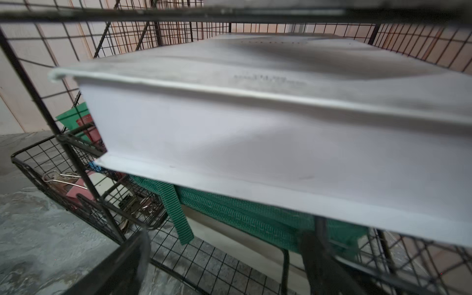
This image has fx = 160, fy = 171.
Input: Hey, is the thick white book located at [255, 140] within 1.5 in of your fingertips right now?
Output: No.
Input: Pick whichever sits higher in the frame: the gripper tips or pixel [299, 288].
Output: The gripper tips.
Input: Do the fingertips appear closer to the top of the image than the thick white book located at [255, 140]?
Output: No.
